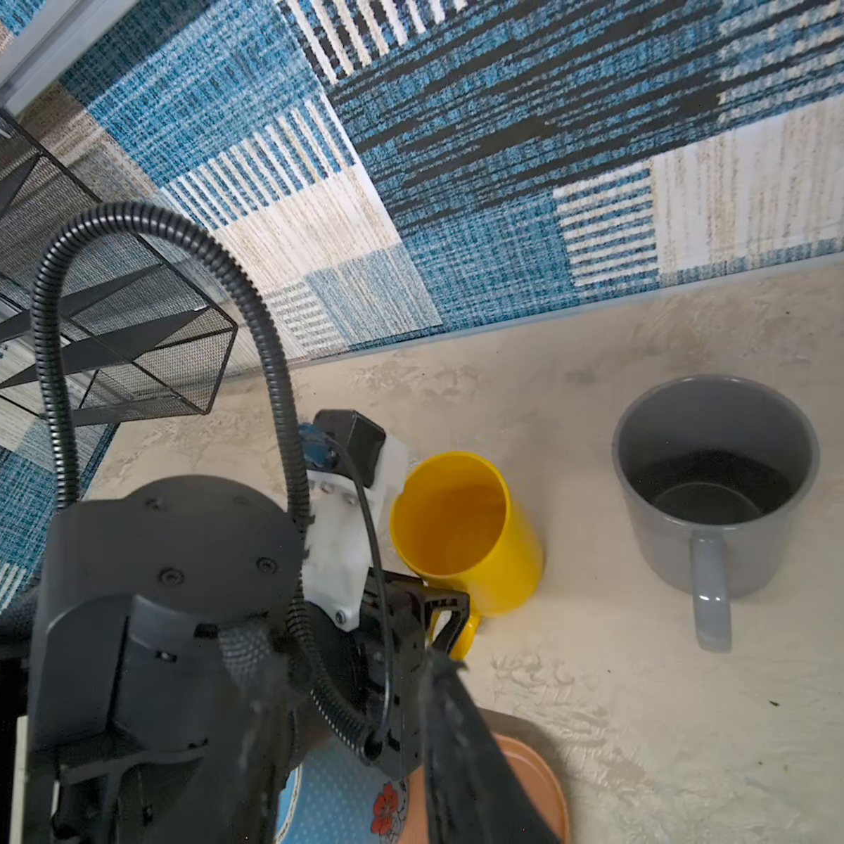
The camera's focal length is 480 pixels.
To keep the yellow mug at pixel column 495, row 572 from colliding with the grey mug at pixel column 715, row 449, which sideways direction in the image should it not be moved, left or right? right
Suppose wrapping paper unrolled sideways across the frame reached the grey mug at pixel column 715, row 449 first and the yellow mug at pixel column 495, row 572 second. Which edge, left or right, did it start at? right
